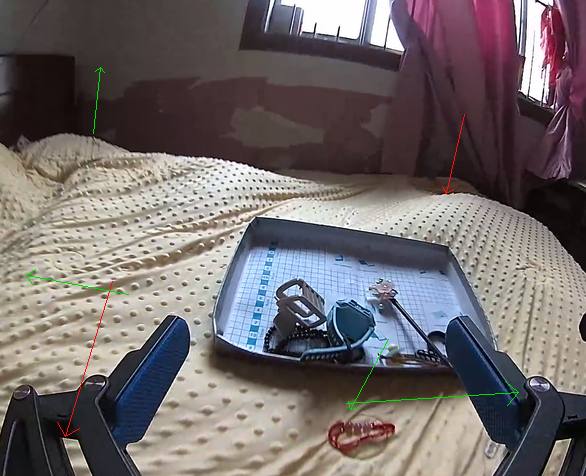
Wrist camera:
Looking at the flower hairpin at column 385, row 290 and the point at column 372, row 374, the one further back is the flower hairpin at column 385, row 290.
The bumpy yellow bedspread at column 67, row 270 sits 32.6 centimeters from the camera.
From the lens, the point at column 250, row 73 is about 106.1 centimeters away.
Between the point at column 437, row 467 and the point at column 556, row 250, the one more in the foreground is the point at column 437, row 467.
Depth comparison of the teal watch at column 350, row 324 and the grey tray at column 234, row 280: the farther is the grey tray.
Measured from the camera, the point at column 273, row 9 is 99.4 centimeters away.
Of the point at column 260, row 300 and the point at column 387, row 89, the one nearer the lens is the point at column 260, row 300.
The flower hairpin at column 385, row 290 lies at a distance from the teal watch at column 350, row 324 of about 9.6 centimeters.
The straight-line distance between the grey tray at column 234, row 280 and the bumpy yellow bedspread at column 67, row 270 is 24.0 centimeters.
